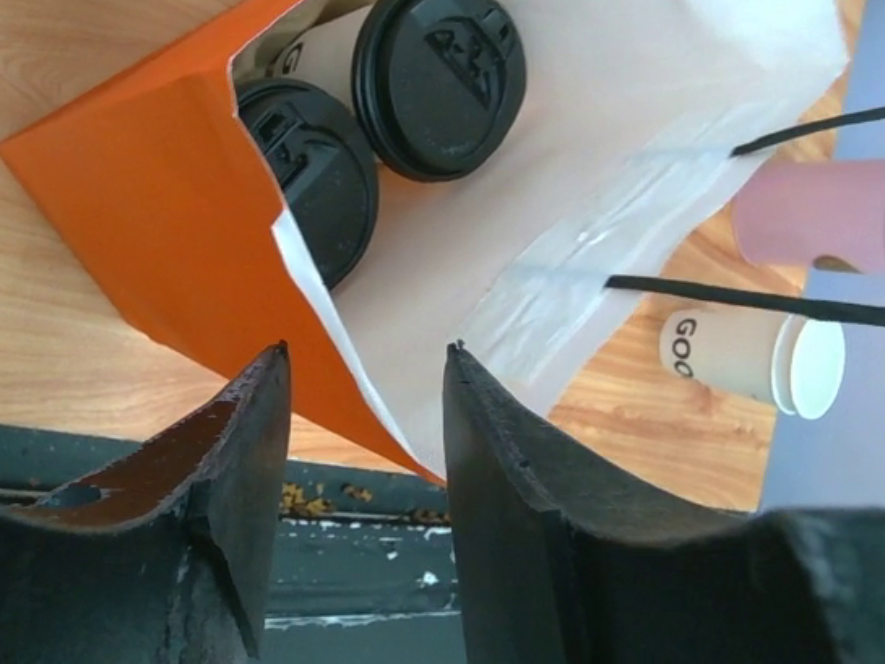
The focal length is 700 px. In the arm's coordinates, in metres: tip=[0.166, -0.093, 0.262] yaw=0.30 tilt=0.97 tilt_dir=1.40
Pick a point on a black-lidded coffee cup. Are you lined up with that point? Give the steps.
Black-lidded coffee cup: at (414, 59)
Where the gripper would land if it went straight down: (347, 357)
Error right in the image ≈ 0.096 m
Error up in the image ≈ 0.101 m
Image right, in the arm's axes = (cos(yaw), sin(yaw)) = (cos(0.30), sin(0.30)) = (0.955, 0.296)
Image up, in the arm's axes = (-sin(yaw), cos(yaw)) = (-0.296, 0.955)
Move = error right · image right + error up · image up = 0.096 · (0.955, 0.296) + 0.101 · (-0.296, 0.955) = (0.062, 0.125) m
Target = tip + move = (0.166, -0.093) + (0.062, 0.125) = (0.228, 0.032) m
Length of the move = √(0.062² + 0.125²) = 0.140 m
Lined up (within 0.02 m)? 0.140 ≥ 0.02, so no
